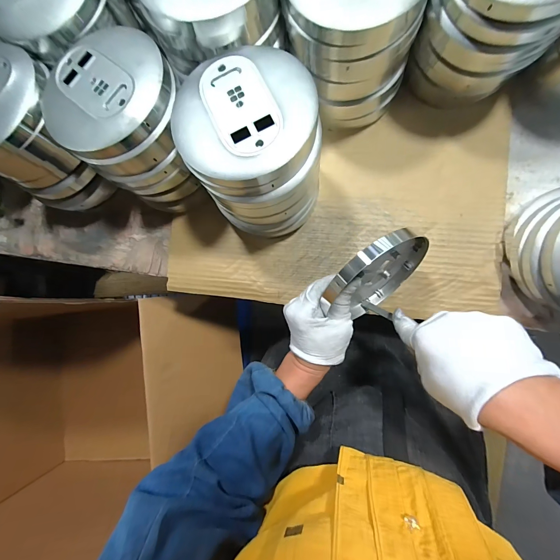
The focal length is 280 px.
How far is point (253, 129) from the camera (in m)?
0.245
